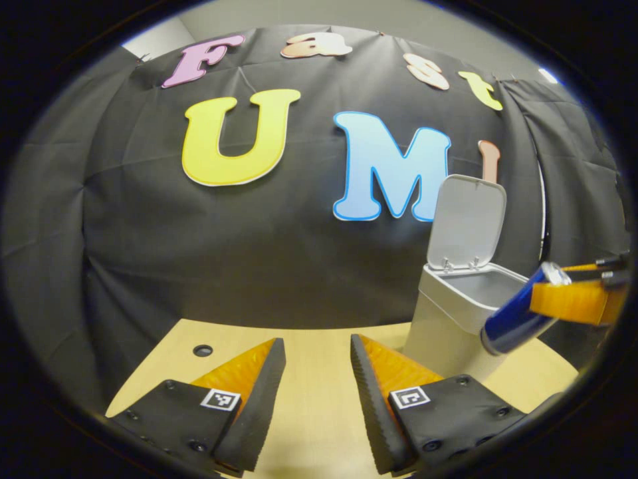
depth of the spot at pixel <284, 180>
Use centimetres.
Roughly 51.9 cm from the viewpoint.
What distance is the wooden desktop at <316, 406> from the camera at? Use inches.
Close to 12.1 in.
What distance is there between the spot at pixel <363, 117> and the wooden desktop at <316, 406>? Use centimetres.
Best guess: 81.6 cm.
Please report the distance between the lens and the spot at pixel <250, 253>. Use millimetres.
Close to 541 mm.
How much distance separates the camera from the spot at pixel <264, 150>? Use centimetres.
Around 50.1 cm.
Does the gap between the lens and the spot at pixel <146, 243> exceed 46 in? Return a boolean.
False
